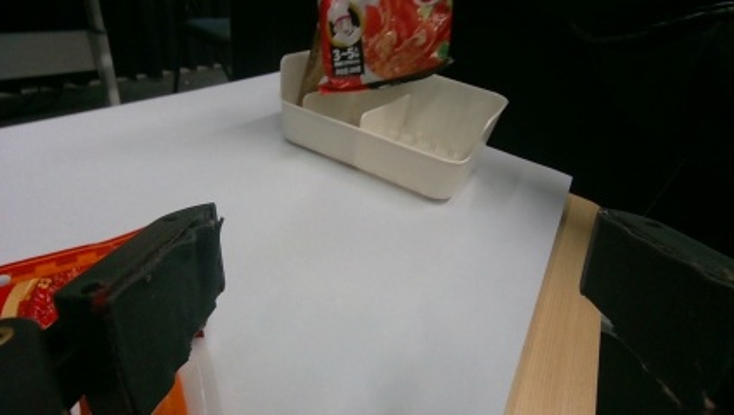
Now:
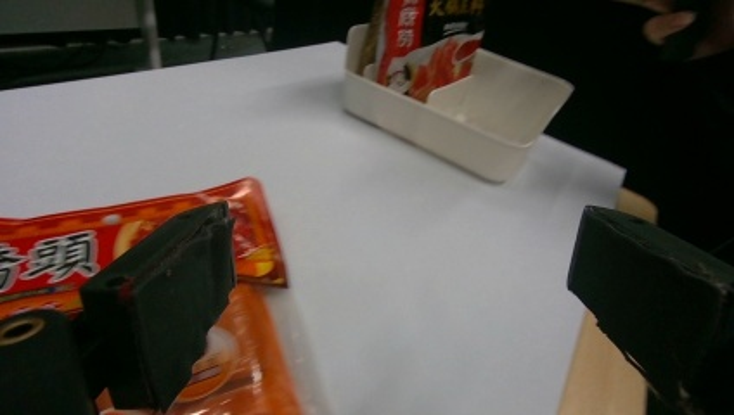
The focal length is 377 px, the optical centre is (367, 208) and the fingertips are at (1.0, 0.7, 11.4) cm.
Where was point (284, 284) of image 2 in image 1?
[200, 333]
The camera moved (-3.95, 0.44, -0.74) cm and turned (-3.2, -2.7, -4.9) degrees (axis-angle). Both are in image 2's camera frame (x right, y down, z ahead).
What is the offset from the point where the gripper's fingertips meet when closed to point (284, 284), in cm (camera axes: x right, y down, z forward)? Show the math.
Same point in image 1: (200, 333)
Lens distortion: small
Without the rotation = (200, 333) rotated by (3.2, 2.7, 4.9) degrees = (214, 294)
Parallax in x = 214 - 284 = -70 px
Pixels from centre = 214 - 367 = -153 px
Depth = (focal length · move right - pixels from centre · move ahead) / parallax = (377 · (-3.95) - (-153) · (-0.74)) / (-70) = (-1489.15 - 113.22) / (-70) = -1602.37 / (-70) = 22.9 cm
Right of the camera = (x - centre x) · depth / focal length = (284 - 367) · 22.9 / 377 = -5.0 cm
Down from the camera = (y - centre y) · depth / focal length = (284 - 208) · 22.9 / 377 = 4.6 cm
From the fingertips = (right, down, depth) - fingertips = (-5.0, 4.6, 22.9) - (1.0, 0.7, 11.4) = (-6.0, 3.9, 11.5) cm
If I closed now, would that point be between the fingertips? no
